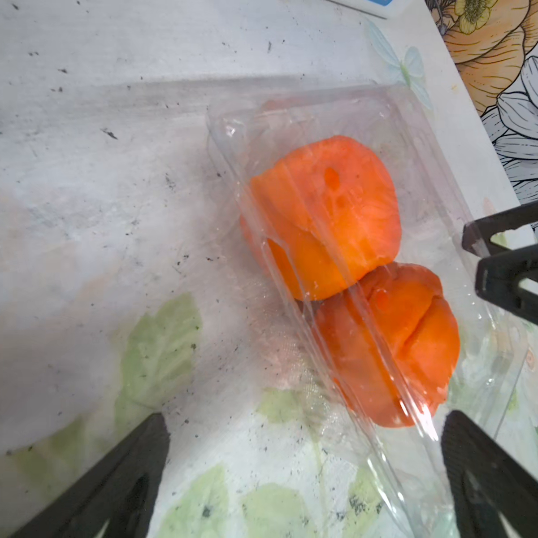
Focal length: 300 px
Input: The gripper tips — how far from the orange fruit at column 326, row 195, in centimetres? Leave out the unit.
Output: 9.0
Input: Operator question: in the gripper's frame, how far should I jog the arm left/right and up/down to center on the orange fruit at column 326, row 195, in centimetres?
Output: right by 0.8 / up by 5.0
